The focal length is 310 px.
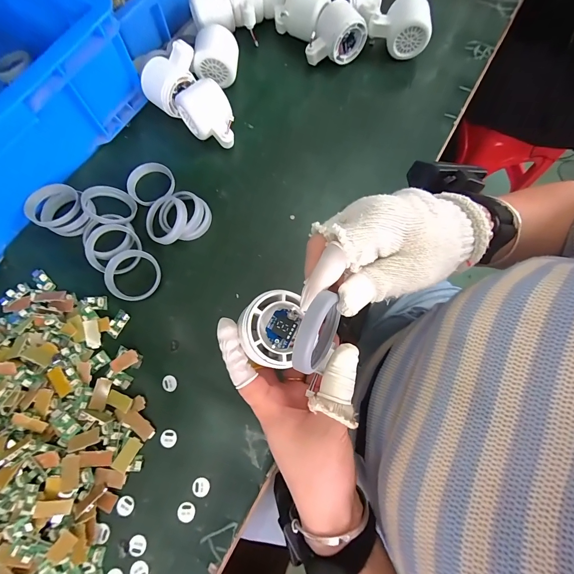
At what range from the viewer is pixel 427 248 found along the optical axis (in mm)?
208

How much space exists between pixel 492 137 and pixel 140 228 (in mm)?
927

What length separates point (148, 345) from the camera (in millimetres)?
344

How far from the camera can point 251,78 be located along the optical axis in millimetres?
469

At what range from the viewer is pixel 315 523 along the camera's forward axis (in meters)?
0.216

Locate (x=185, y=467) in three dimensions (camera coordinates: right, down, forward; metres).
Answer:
(-0.102, 0.182, 0.314)

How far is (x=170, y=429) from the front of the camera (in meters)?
0.326

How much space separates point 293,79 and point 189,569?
60.2cm

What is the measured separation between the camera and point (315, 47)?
444mm

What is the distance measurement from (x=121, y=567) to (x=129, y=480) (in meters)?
0.073

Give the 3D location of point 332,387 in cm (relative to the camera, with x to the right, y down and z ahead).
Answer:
(3.2, 7.0, 21.9)

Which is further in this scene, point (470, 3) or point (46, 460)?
point (470, 3)

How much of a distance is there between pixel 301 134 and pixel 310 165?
52 mm

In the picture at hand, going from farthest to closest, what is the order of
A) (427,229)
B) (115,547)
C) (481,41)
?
(481,41)
(115,547)
(427,229)

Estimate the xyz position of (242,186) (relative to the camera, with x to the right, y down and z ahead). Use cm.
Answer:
(-5.9, -13.3, 41.0)

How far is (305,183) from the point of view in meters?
0.408

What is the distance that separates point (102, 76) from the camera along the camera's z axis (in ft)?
1.248

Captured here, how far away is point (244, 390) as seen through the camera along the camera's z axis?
23.5 cm

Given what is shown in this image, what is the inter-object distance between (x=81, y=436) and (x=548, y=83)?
1.102 metres

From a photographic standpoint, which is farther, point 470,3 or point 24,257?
point 470,3

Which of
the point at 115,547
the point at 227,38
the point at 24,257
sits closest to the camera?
the point at 115,547

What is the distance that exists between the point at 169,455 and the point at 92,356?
13.9 cm

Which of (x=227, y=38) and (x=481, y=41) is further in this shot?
(x=481, y=41)
